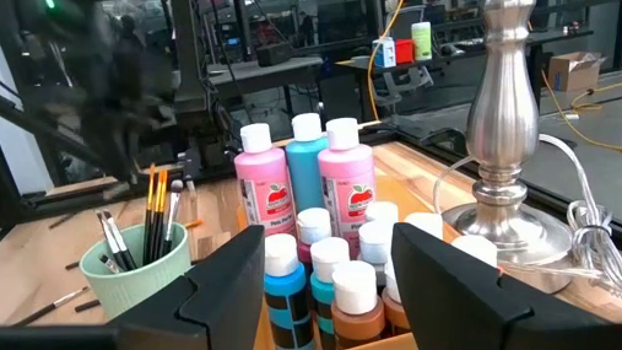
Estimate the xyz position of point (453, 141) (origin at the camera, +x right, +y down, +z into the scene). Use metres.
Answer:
(0.247, -0.058, 0.699)

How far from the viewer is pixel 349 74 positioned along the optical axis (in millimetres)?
3262

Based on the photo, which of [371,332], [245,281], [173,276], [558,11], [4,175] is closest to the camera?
[245,281]

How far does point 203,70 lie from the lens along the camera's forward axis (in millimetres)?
688

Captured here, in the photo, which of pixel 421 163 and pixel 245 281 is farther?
pixel 421 163

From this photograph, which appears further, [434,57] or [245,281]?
[434,57]

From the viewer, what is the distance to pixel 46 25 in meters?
0.389

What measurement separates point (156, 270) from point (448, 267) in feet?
0.822

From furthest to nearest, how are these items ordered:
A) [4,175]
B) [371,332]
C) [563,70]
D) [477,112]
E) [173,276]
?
[563,70]
[4,175]
[477,112]
[173,276]
[371,332]

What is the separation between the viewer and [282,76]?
3.936 feet

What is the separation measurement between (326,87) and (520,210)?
3.106 meters

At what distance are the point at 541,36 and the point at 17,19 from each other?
328.2 cm

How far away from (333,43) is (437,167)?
10.540ft

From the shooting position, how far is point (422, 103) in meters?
3.826

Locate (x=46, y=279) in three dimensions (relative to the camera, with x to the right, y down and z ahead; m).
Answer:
(-0.339, 0.134, 0.494)

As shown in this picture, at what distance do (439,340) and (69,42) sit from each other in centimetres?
48.1

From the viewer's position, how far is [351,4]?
11.701 ft

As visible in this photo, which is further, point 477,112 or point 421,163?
point 421,163

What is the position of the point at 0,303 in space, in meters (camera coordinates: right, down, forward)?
(-0.371, 0.154, 0.458)

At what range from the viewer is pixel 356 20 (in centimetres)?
360.7

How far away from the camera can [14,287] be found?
0.486m

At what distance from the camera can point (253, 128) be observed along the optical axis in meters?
0.369
